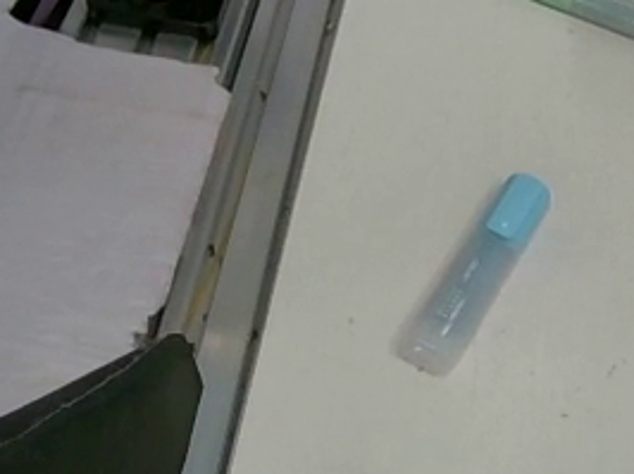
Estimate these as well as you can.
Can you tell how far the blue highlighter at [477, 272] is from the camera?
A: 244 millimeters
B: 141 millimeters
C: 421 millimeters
C: 421 millimeters
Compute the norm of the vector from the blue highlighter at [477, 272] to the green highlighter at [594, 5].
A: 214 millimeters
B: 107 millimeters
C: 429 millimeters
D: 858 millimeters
A: 214 millimeters
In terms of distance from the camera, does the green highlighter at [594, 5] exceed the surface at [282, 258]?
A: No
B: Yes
B: Yes
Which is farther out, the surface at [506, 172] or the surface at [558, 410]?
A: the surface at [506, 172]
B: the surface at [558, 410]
A: the surface at [506, 172]
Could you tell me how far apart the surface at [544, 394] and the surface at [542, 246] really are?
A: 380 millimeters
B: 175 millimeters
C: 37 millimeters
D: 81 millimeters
D: 81 millimeters
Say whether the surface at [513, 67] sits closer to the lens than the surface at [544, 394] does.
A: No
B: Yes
A: No
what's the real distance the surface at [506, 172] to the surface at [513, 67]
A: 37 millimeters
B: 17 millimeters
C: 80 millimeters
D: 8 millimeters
C: 80 millimeters
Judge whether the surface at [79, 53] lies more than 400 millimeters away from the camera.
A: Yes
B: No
A: Yes
